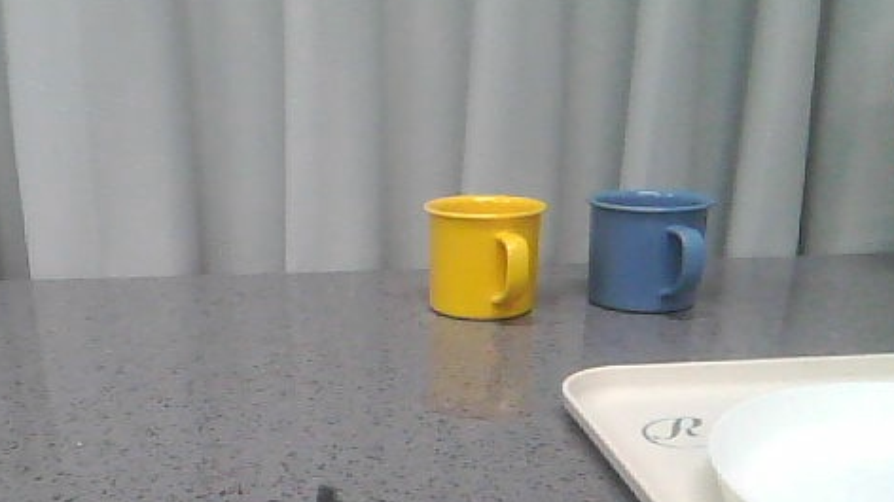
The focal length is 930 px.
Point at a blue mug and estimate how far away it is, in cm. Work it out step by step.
Location: (646, 232)
Edges: (590, 251), (705, 251)
Span in pixels = 705 - 590 = 115 px
True span ≈ 7.2 cm
Depth = focal length · true span / span in pixels = 930 · 7.2 / 115 = 58.2 cm
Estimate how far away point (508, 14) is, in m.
0.679
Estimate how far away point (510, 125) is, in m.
0.703
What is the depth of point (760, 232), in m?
0.727
